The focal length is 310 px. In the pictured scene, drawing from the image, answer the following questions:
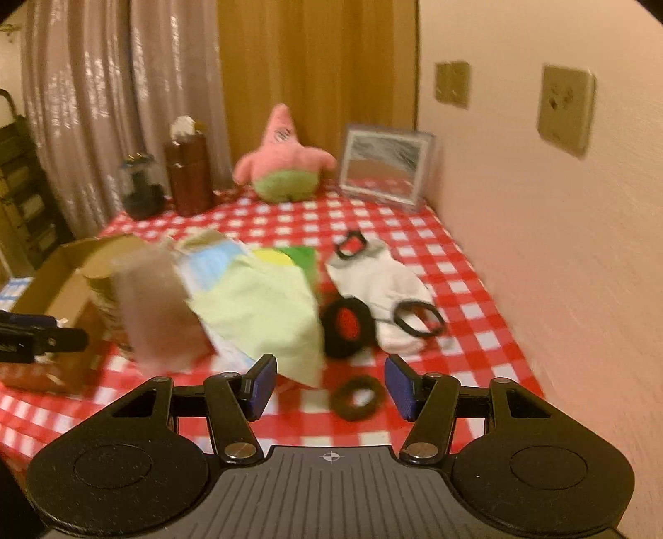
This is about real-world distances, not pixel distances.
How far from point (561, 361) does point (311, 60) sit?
795 millimetres

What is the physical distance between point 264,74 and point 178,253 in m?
0.582

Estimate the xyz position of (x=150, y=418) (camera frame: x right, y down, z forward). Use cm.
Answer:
(-4.4, 3.2, 6.2)

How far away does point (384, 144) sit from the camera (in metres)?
0.628

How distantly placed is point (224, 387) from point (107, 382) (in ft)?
1.195

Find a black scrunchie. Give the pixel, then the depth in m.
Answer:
[348, 328], 0.363 m

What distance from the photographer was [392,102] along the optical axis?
0.695 m

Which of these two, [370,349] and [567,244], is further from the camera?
[370,349]

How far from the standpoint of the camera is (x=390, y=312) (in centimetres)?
35.5

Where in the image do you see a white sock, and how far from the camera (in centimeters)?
(385, 290), 37.7 centimeters

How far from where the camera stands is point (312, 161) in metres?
0.682

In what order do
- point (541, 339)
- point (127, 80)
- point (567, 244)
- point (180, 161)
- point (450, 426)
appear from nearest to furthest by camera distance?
point (450, 426) → point (567, 244) → point (541, 339) → point (180, 161) → point (127, 80)

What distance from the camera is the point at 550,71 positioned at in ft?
0.681

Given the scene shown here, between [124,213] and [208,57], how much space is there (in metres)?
1.095

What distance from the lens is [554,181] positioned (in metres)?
0.259

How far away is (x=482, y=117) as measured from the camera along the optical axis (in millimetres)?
394

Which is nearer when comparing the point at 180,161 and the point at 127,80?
the point at 180,161

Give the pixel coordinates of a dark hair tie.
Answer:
(357, 398)

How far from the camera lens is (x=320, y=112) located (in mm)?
710

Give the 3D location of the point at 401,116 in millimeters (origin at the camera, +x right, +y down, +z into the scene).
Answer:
(188, -453, 719)
